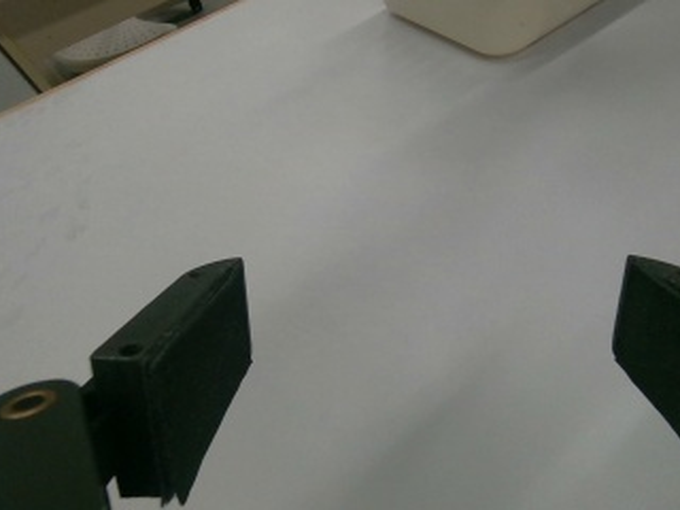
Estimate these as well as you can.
> Please report the distance between the lens and the tub at x=485, y=22. Round it. Tell me briefly.
Maybe 26 centimetres.
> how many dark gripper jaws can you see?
two of them
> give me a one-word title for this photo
gripper
> Tell which is farther away: the point at x=66, y=464 or the point at x=122, y=181. Answer in a sentence.
My answer is the point at x=122, y=181.
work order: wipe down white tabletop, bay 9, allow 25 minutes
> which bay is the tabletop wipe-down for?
it's for bay 9.
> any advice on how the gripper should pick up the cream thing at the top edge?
move closer, then grip its rim
> How far away from the viewer does the point at x=324, y=328 sit? Round it. Answer in a sentence.
It's 19 centimetres away.
> I'd like the distance from the camera to the point at x=41, y=81. Round it. Answer in a sentence.
Its depth is about 122 centimetres.
